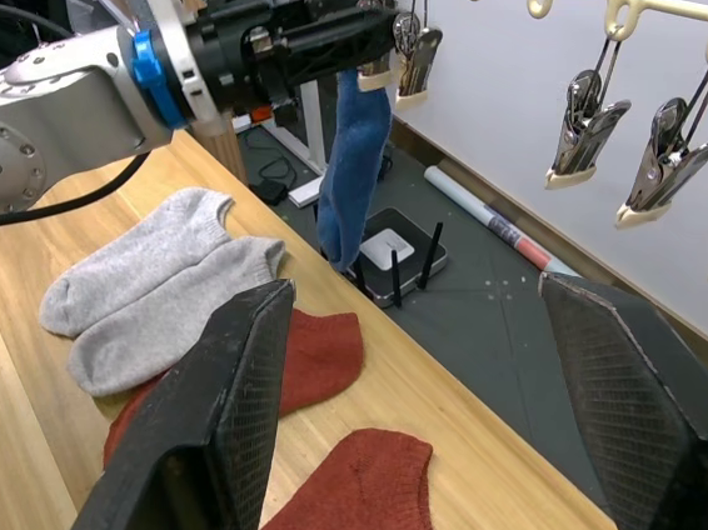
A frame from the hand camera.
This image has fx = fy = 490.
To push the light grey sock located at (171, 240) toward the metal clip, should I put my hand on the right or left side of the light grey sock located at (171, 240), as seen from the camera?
Left.
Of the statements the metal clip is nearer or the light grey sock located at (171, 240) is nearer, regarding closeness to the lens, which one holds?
The metal clip is nearer.
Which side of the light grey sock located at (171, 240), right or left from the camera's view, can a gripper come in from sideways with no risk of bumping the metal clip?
Left.
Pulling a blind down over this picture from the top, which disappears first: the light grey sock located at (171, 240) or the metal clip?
The metal clip.
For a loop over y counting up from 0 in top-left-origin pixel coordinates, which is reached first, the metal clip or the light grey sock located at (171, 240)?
The metal clip.
